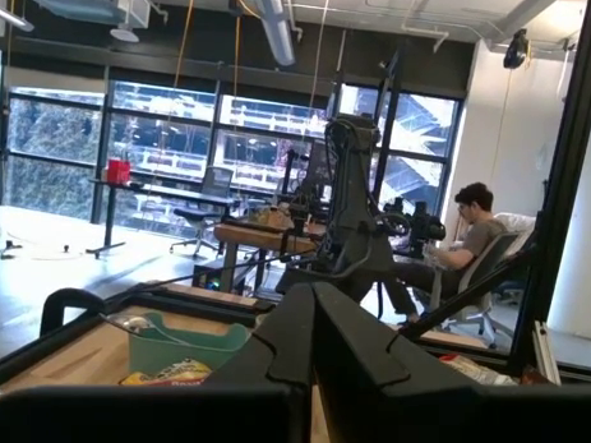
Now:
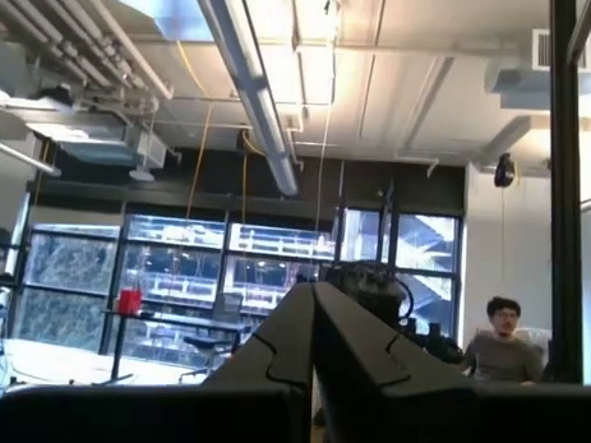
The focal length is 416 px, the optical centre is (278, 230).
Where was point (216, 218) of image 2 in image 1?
[206, 89]
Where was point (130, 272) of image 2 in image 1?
[118, 145]
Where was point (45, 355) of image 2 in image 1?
[38, 223]
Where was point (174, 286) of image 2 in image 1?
[163, 161]
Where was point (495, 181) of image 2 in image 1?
[505, 62]
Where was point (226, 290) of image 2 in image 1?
[216, 165]
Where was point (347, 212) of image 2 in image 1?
[344, 89]
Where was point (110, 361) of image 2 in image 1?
[102, 230]
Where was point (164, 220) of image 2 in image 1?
[150, 88]
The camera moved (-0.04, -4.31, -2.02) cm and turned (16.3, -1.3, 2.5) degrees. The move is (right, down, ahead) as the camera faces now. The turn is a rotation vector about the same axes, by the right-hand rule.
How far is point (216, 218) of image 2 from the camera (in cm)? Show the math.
Same point in image 1: (206, 89)
Lens distortion: small
Without the rotation = (206, 89) rotated by (-16.3, 1.3, -2.5) degrees = (216, 215)
Shift in y = 215 - 218 = -3 px, too small to triangulate
Depth ≈ 489.4 cm
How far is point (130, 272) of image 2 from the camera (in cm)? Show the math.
Same point in image 1: (118, 145)
Lens distortion: small
Without the rotation = (118, 145) rotated by (-16.3, 1.3, -2.5) degrees = (130, 271)
Shift in y = 271 - 272 = -1 px, too small to triangulate
Depth ≈ 487.1 cm
